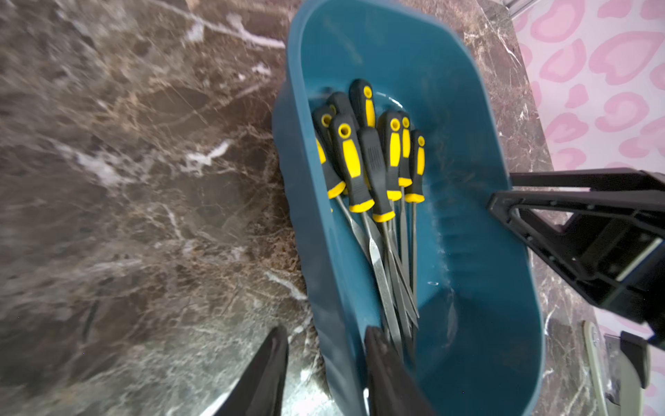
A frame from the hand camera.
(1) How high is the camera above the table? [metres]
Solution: 0.146 meters
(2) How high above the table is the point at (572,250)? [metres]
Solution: 0.094 meters
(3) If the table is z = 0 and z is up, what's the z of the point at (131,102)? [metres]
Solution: 0.000 meters
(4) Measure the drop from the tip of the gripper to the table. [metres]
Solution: 0.056 meters
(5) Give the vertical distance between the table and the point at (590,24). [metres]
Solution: 0.071 meters
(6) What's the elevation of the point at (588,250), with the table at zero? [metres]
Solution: 0.100 meters
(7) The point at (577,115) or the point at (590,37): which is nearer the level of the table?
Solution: the point at (577,115)
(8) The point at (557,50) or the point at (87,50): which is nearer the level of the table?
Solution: the point at (87,50)
